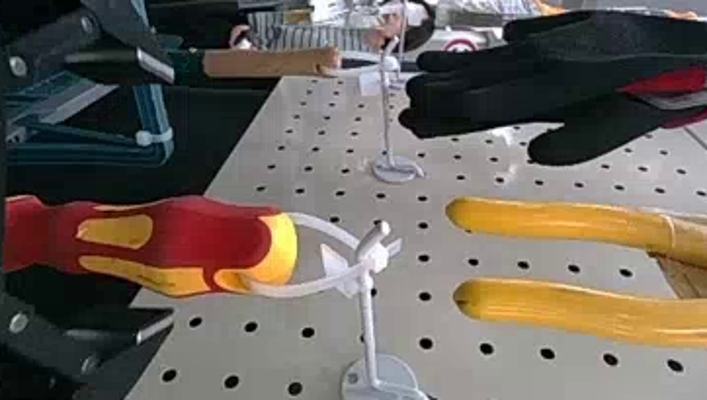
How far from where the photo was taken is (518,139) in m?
0.364

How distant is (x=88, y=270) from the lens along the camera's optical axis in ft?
0.442

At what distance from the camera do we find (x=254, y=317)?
22.0 centimetres

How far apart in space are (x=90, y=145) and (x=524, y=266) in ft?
0.907

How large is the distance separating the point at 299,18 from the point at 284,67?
0.452 feet

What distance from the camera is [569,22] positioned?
278 millimetres

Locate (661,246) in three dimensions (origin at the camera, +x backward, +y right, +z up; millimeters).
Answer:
(-139, 102, -16)

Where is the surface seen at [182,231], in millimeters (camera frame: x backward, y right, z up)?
(-126, -50, -9)

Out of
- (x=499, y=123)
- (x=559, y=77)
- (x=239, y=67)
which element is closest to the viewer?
(x=559, y=77)

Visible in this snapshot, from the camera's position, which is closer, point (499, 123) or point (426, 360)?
point (426, 360)

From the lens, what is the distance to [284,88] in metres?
0.458

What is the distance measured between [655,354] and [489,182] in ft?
0.491

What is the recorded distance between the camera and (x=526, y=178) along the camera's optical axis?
31.7 cm

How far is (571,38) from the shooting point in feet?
0.816

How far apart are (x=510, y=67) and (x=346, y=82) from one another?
0.252m

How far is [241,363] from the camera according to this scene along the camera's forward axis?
19.9 cm

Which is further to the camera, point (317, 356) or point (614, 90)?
point (614, 90)

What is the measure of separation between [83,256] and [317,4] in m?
0.315

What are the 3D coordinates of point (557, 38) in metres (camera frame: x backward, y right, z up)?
(-0.250, 0.123, 0.098)

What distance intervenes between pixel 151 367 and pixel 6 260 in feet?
0.277

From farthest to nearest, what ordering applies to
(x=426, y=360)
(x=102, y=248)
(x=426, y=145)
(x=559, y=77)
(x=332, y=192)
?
(x=426, y=145) > (x=332, y=192) > (x=559, y=77) > (x=426, y=360) > (x=102, y=248)

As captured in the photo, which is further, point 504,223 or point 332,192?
point 332,192

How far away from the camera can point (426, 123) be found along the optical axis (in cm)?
26.0
